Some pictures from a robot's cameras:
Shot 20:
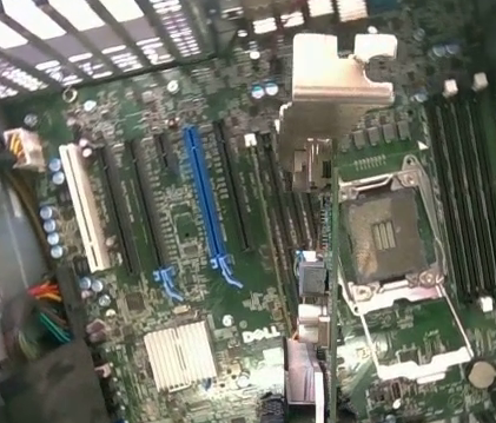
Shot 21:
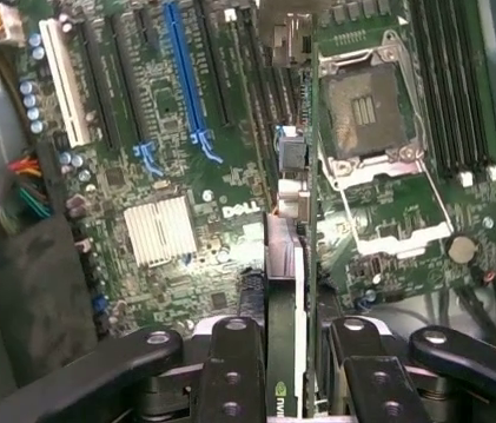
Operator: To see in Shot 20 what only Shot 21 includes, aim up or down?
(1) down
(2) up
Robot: (1) down
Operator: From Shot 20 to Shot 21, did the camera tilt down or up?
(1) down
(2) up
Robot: (1) down
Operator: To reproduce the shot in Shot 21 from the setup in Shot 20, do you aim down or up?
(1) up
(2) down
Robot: (2) down
